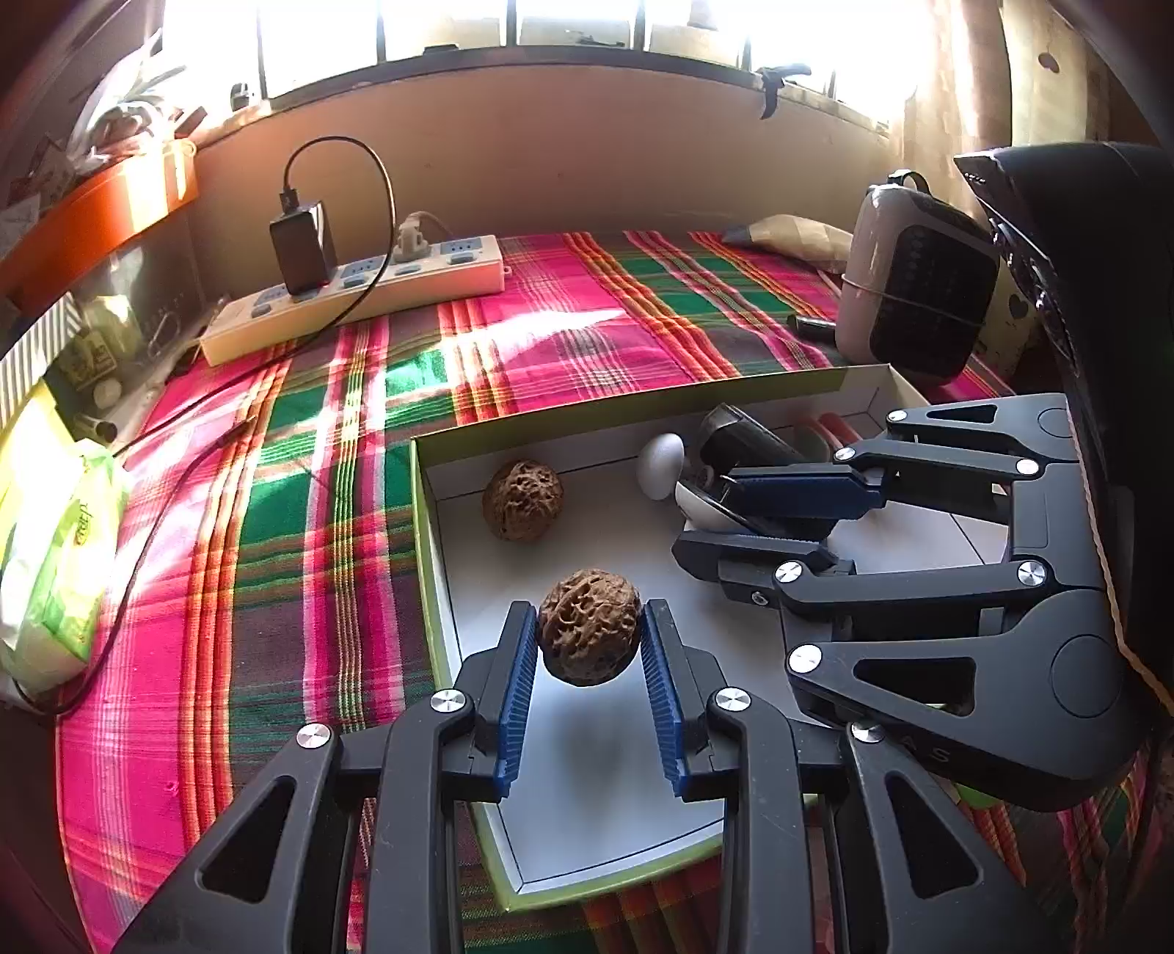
**Question:** will need to grip the brown walnut at (588,637), how wide is it
**Answer:** 2.5 cm

